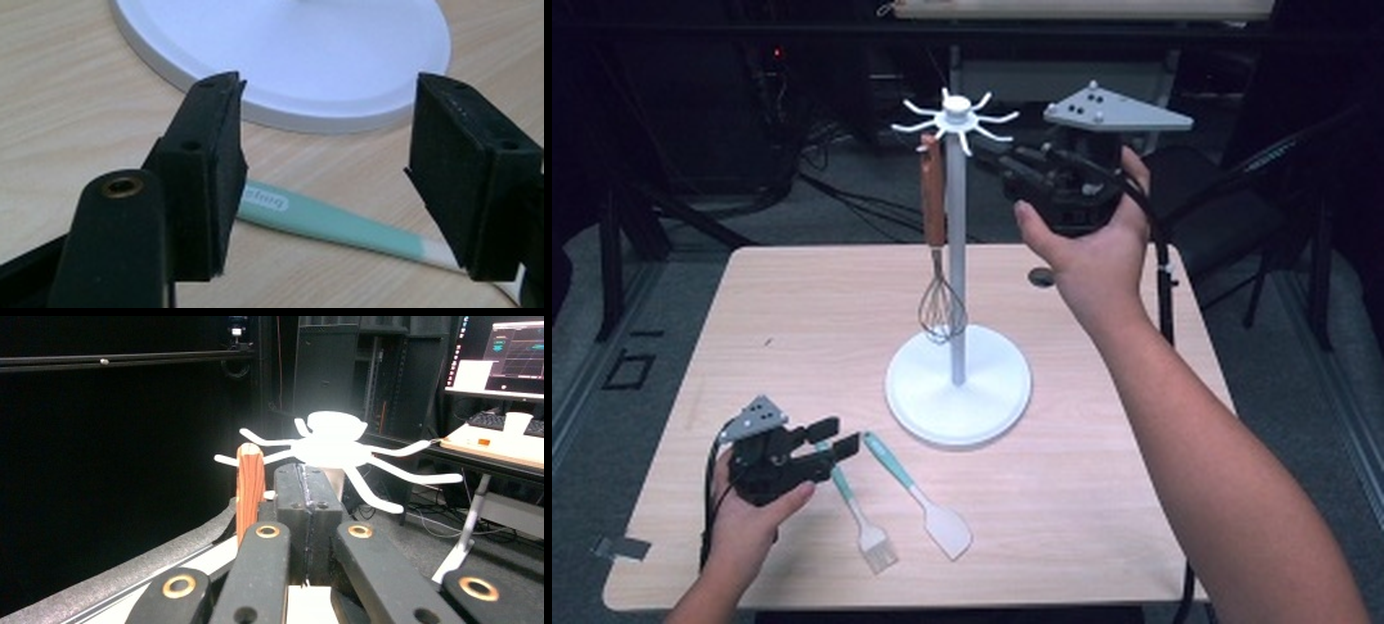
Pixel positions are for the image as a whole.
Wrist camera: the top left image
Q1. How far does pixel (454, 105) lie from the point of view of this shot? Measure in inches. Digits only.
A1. 3.6

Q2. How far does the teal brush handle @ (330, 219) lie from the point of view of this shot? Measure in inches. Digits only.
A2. 7.5

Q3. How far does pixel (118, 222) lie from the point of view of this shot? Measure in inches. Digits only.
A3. 2.7

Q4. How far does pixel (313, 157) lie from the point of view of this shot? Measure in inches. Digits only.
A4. 8.5

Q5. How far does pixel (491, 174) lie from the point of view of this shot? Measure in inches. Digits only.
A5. 3.0

